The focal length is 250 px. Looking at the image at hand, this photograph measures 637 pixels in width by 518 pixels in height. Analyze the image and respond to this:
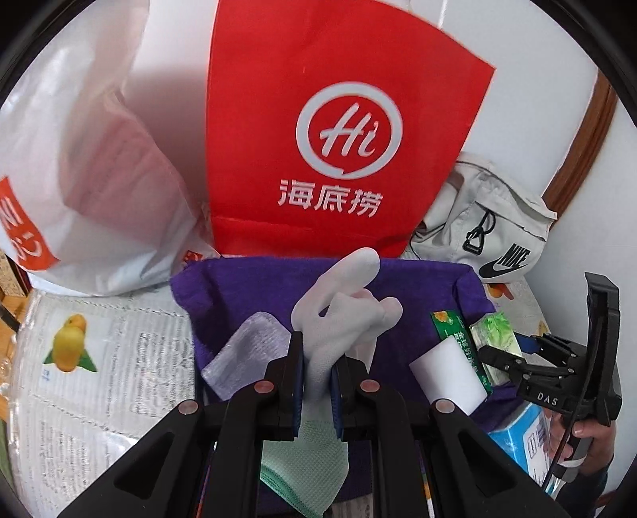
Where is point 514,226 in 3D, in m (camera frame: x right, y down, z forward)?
(0.287, -0.073, 0.260)

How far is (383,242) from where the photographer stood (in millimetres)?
263

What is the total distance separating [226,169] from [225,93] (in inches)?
2.64

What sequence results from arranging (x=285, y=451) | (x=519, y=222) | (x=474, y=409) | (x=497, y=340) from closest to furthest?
(x=285, y=451) → (x=474, y=409) → (x=497, y=340) → (x=519, y=222)

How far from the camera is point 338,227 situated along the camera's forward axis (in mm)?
240

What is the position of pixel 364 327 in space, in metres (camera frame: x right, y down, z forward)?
(0.022, 0.022, 0.105)

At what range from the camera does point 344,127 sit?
0.525ft

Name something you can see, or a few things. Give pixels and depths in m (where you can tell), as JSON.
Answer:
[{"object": "translucent pale cloth", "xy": [247, 355], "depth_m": 0.176}, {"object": "desk", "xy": [120, 351], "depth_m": 0.163}, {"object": "light blue box", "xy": [522, 434]}, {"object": "green-edged packet", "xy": [458, 339]}, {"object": "red paper bag", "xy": [342, 132], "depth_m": 0.162}, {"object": "white plastic bag", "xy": [80, 159]}]

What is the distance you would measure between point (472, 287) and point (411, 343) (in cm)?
12.3

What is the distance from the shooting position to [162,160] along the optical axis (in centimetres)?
16.0

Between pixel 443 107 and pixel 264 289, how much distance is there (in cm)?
22.7

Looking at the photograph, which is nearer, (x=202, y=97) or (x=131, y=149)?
(x=131, y=149)

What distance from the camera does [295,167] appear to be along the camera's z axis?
18.6 centimetres

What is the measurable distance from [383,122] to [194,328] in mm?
206

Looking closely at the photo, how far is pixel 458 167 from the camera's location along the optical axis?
23.6 cm

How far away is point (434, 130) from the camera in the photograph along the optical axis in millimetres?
162

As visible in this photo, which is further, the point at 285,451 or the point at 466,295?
the point at 466,295

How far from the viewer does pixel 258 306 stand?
22.0 cm
